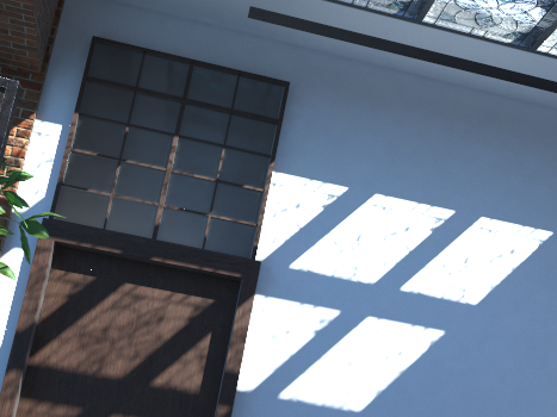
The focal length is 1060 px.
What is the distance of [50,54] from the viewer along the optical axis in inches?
284

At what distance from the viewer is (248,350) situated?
695cm

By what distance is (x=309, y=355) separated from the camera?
6.98 meters

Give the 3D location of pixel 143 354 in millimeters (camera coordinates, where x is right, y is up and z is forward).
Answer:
(-861, -944, 6926)

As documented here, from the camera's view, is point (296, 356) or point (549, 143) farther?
point (549, 143)

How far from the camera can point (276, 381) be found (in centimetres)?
692

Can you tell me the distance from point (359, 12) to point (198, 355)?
2.44 meters

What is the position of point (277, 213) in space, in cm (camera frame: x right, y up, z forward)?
(0, -4, 718)

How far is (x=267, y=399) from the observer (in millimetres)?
6888

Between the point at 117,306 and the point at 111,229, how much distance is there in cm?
50

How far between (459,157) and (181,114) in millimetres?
1943

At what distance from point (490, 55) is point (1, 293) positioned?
3491mm

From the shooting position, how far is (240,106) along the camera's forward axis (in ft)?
23.9

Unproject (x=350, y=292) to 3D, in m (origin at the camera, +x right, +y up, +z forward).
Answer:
(0.48, -0.57, 7.11)

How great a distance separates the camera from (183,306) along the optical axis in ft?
23.0

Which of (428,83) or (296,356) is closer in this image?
(296,356)

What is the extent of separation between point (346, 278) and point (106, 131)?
1.84 meters

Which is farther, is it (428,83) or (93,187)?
(428,83)

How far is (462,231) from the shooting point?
7.30m

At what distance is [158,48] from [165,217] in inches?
46.6

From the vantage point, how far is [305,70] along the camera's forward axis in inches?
293
